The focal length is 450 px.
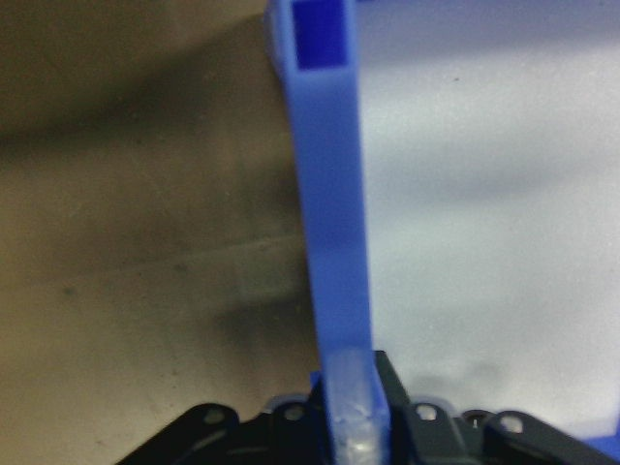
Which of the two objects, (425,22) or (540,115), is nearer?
(425,22)

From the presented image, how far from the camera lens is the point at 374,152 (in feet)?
0.71

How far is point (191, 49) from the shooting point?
20.2 cm

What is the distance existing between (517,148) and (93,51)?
8.11 inches

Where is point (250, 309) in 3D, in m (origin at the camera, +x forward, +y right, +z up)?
(0.264, -0.038, -0.045)

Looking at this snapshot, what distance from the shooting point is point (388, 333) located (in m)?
0.26

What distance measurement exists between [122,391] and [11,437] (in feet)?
0.23

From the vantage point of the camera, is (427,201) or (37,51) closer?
(37,51)

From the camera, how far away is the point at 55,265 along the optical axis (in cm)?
22.9

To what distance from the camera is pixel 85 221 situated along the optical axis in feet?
0.73

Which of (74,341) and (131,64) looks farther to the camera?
(74,341)

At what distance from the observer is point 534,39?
0.21 meters

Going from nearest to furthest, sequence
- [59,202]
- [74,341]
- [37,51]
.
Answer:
[37,51] → [59,202] → [74,341]

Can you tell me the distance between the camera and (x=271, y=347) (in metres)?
0.28

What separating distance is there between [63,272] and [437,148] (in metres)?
0.20

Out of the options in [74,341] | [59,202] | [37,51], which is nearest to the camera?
[37,51]

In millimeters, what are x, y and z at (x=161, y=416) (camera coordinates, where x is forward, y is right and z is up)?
(281, -96, -115)

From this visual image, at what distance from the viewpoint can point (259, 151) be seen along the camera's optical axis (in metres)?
0.23

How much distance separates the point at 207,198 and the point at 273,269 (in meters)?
0.06

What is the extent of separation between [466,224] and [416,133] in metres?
0.06

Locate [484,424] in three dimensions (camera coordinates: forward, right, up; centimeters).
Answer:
(10.6, 4.0, -4.5)

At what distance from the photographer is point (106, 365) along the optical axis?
0.26 meters
